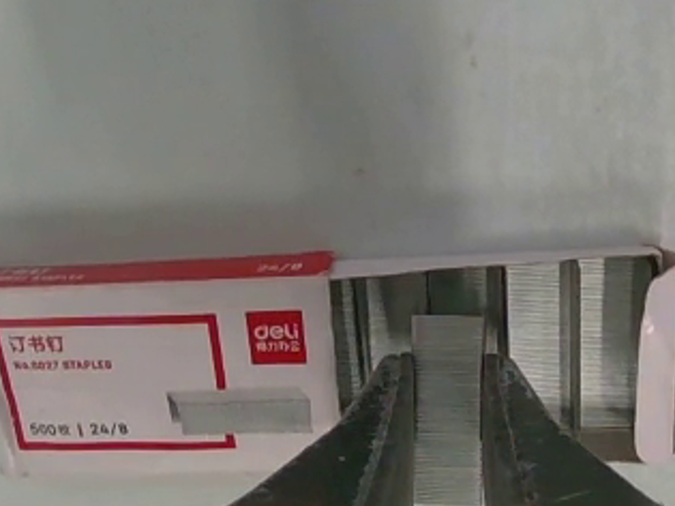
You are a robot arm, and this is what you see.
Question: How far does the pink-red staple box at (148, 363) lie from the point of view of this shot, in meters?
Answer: About 0.152 m

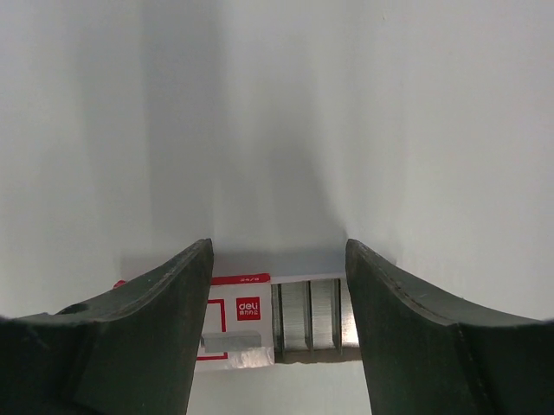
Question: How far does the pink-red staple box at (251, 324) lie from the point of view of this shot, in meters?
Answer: About 0.141 m

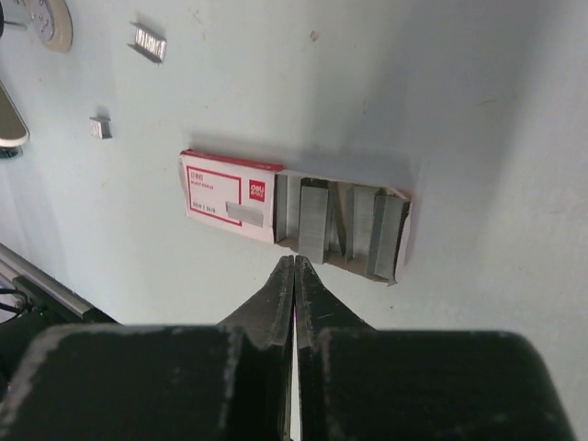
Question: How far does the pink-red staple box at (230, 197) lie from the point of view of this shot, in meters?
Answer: About 0.188 m

